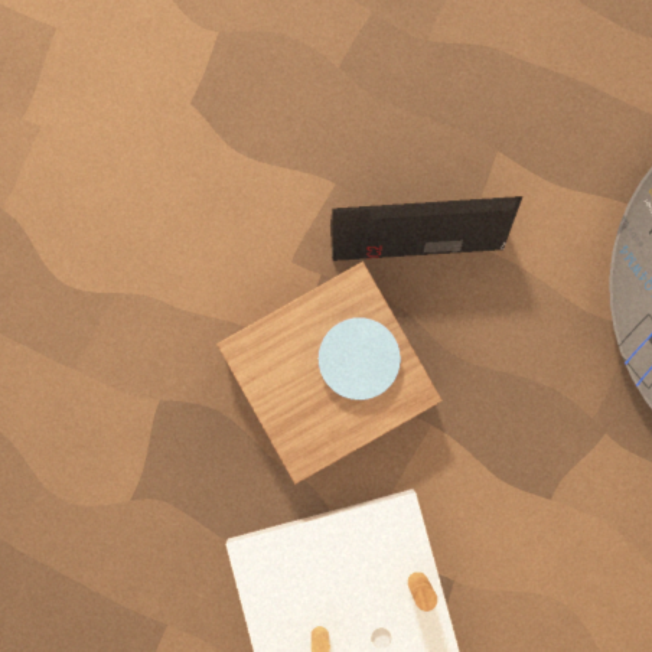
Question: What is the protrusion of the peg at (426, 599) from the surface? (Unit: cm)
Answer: 3.7 cm.

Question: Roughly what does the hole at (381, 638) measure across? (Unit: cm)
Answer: 1.0 cm.

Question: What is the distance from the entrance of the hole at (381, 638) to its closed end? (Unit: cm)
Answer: 0.5 cm.

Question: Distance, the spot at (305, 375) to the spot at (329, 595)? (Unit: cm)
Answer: 11.2 cm.

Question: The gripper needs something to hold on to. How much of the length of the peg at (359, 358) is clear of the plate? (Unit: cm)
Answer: 0.8 cm.

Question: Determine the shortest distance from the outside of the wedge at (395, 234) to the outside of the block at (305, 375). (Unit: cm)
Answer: 0.5 cm.

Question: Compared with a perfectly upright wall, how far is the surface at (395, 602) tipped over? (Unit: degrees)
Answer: 90 deg.

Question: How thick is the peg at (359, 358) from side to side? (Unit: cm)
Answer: 3.9 cm.

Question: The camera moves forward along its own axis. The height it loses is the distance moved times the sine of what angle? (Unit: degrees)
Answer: 88 deg.

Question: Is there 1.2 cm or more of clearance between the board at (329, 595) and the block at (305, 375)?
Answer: Yes.

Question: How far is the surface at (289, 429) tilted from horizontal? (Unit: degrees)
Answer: 0 deg.

